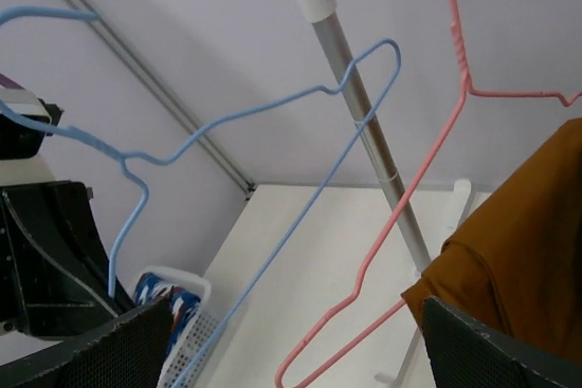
- What is the depth gap between the gripper fingertips and the orange-red garment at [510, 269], along the approach direction only?
- That'd be 10.8 centimetres.
- In order to align with the orange-red garment, should the arm translate left or right?
- Should be right.
